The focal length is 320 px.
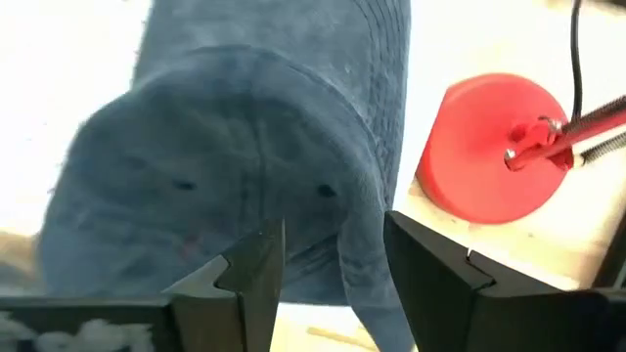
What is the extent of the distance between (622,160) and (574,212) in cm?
7.1

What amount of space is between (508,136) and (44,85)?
470 mm

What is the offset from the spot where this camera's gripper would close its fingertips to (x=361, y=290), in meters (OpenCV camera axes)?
(0.011, 0.031, 0.028)

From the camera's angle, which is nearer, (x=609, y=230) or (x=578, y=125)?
(x=578, y=125)

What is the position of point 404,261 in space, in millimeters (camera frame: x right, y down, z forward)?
(26, 24, 89)

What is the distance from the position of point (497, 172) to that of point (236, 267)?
0.311 m

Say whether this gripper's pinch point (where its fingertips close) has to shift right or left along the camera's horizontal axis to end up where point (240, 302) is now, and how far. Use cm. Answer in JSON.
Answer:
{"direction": "left", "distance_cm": 2.3}

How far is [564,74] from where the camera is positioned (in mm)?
316

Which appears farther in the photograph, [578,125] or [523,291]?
[578,125]

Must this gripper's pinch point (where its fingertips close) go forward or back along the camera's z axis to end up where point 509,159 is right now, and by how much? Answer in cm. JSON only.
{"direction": "forward", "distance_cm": 15.6}

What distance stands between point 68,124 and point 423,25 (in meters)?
0.378

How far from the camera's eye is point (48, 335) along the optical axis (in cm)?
3.3

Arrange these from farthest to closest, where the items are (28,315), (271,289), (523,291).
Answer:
(271,289) → (523,291) → (28,315)

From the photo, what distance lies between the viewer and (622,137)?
0.217 meters

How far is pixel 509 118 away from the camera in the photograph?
30.1 cm

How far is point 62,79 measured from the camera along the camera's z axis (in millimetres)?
326

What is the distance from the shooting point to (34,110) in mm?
331

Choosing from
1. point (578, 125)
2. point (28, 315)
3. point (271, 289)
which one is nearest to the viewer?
point (28, 315)

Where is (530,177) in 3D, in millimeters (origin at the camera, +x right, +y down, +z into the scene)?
(214, 1, 308)

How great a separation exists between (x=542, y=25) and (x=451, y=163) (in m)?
0.165

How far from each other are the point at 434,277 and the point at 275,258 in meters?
0.040

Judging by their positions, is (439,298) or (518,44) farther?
(518,44)

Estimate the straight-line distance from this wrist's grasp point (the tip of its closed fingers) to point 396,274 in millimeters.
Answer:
23

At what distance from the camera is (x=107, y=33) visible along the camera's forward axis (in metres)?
0.321

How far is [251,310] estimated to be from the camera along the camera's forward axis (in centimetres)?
6.5

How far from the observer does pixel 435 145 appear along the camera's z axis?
0.988 ft

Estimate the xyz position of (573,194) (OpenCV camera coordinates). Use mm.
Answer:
(277, 19, 333)
